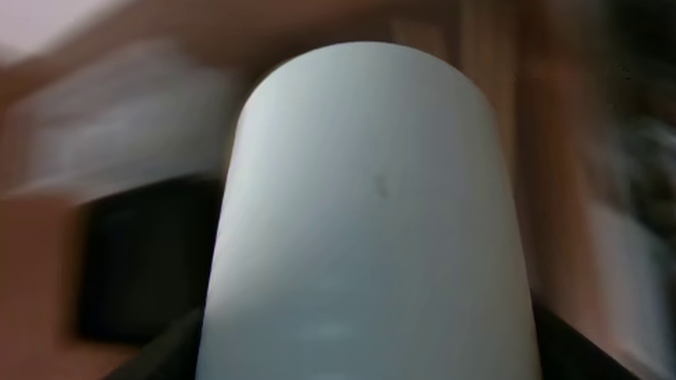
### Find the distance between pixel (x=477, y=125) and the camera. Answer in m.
0.091

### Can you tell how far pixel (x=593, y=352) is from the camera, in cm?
7.3

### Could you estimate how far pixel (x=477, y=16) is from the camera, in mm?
362

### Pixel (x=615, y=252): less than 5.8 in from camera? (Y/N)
N.

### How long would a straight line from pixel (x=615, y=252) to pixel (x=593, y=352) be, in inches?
9.8

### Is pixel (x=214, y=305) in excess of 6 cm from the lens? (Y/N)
Y.

